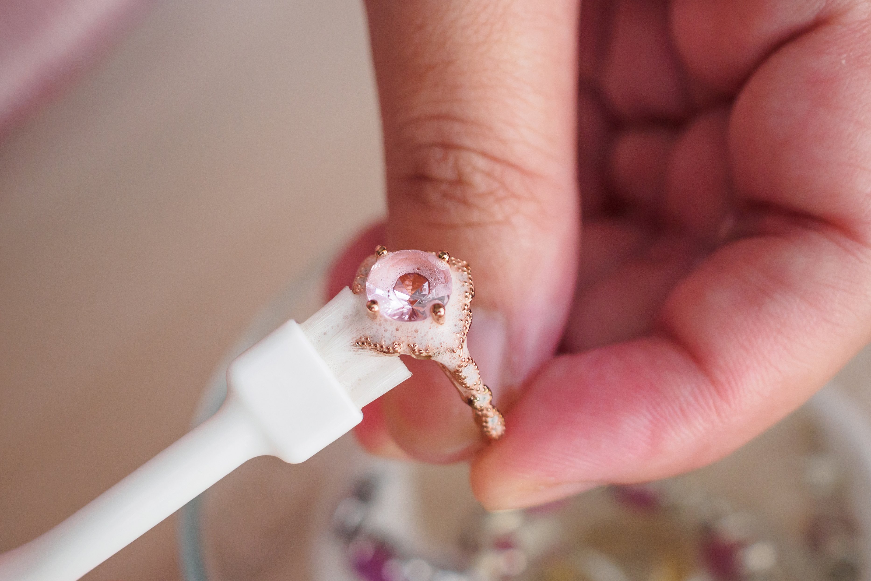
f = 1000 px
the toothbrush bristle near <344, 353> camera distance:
9.8 cm
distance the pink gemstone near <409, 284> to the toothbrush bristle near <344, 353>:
1.0 cm
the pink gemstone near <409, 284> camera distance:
10.0 cm
